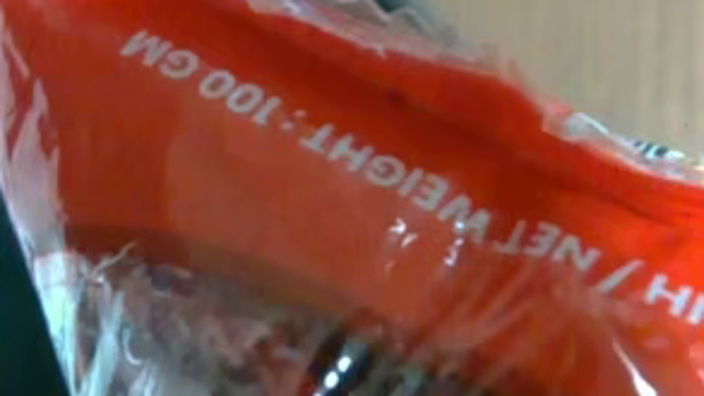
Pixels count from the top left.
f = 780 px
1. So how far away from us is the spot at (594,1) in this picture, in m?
0.250 meters
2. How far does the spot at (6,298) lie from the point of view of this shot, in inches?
11.0 inches
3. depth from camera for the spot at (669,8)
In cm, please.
24.1 centimeters
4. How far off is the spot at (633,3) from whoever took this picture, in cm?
24.6 centimeters
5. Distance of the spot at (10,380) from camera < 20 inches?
yes
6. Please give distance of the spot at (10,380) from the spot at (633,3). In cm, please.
23.3 centimeters
